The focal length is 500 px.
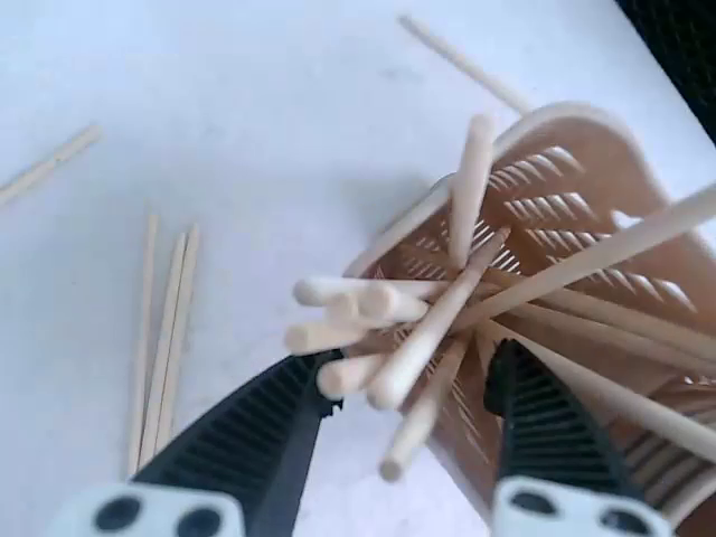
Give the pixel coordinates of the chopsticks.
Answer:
[431, 324]

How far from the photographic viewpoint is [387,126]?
11.12 inches

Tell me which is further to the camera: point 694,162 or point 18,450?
point 694,162

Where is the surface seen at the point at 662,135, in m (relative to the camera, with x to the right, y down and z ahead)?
(0.193, -0.088, 0.335)

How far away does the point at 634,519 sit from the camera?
2.86 inches

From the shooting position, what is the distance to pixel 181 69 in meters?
0.254

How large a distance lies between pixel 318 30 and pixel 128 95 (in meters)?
0.105

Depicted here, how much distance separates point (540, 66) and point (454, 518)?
0.883 ft

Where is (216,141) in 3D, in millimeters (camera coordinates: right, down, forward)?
(-78, -64, 255)

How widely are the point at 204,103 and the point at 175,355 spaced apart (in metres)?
0.126

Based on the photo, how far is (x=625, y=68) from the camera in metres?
0.331

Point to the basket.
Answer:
(561, 118)

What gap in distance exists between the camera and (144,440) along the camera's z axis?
23.5 centimetres

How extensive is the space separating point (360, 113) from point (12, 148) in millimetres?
168

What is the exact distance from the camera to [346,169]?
274 mm

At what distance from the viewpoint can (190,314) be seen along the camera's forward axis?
0.245m

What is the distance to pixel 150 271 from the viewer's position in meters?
0.241

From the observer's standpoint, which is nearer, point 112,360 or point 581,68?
point 112,360
